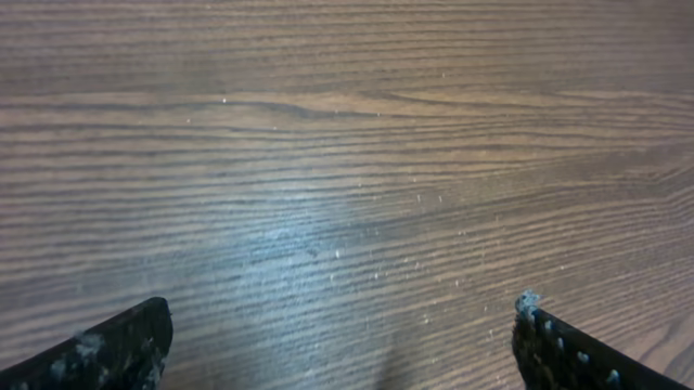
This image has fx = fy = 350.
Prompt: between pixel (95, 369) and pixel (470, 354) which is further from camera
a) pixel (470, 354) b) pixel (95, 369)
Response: a)

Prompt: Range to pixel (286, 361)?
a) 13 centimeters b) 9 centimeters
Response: a)

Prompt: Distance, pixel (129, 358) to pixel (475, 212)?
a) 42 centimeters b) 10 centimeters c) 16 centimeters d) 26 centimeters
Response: c)

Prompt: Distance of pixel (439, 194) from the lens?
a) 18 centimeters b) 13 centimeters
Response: a)

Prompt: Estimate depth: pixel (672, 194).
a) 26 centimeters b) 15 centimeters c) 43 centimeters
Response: a)

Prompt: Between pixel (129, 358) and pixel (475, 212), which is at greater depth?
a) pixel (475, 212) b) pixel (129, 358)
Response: a)

